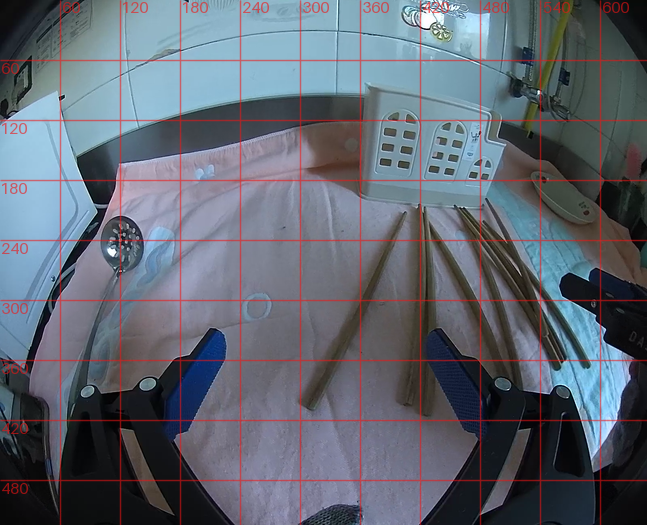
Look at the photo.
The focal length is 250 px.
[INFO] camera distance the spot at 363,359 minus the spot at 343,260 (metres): -0.066
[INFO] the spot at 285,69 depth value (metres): 0.281
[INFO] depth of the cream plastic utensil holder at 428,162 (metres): 0.263
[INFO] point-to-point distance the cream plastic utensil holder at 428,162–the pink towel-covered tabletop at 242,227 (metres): 0.228
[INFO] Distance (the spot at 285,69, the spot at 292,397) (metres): 0.396
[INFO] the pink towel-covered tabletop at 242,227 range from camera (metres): 0.261
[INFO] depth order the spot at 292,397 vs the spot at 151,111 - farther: spot at 151,111
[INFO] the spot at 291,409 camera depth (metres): 0.139
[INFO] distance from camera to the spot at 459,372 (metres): 0.075
